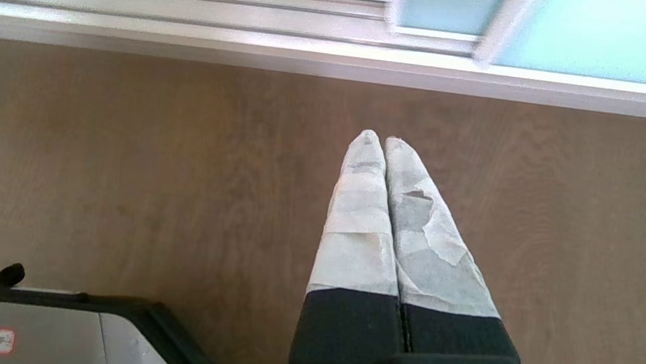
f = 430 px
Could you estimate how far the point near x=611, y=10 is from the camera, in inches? ~16.4 inches.
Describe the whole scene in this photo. Two tapered gripper fingers, wrapped in pale tape above black bases, point across a plain brown wood-grain surface. A white frame with pale blue-green panels runs along the top of the view. Part of a grey and black object shows in the lower left corner.
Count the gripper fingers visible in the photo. Two fingers
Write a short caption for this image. Taped gripper over a brown wood-grain surface
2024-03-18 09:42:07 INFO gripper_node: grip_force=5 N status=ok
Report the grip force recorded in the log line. The recorded grip force is 5 N.
